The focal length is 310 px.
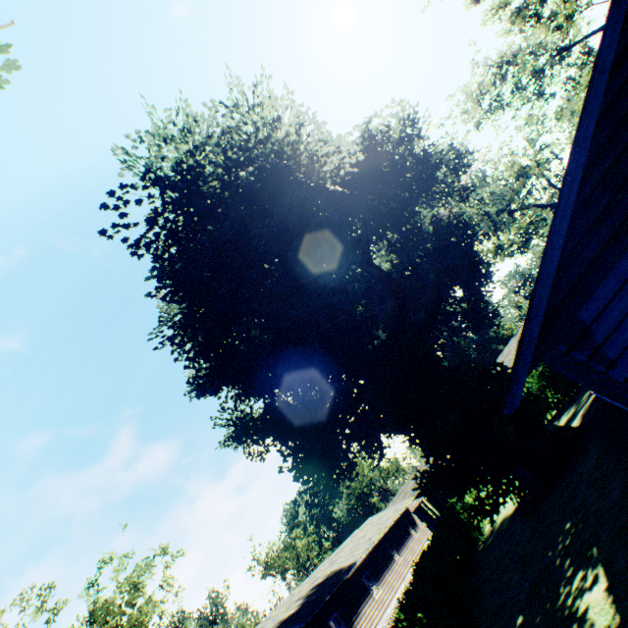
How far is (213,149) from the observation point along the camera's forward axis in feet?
55.5

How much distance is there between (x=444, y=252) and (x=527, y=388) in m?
11.4

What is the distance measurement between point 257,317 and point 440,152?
1465 cm

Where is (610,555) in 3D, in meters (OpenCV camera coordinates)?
(7.08, 5.77, 7.49)

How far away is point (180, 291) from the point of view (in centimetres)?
1630

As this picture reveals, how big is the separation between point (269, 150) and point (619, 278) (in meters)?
10.5

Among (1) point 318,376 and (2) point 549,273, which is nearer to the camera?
(2) point 549,273

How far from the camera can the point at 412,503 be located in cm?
3675

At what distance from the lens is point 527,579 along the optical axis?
408 inches

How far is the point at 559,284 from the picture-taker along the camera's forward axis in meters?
4.98

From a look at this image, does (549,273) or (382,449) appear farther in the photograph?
(382,449)

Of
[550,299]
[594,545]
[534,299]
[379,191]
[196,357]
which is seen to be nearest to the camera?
[534,299]

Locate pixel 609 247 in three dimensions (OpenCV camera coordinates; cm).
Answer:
(442, -99, 469)

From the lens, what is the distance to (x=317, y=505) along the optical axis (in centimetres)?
2147

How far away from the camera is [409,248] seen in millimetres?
22234

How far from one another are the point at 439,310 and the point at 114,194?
730 inches

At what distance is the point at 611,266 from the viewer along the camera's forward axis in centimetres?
466

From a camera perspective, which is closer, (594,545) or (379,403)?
(594,545)

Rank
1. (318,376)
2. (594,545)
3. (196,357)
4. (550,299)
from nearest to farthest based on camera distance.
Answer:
(550,299), (594,545), (318,376), (196,357)

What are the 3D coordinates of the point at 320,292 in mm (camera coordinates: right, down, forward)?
(412, -1364, 20297)

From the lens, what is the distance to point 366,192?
18.0 metres

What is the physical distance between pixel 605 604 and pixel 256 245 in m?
14.7

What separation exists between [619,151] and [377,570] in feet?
104
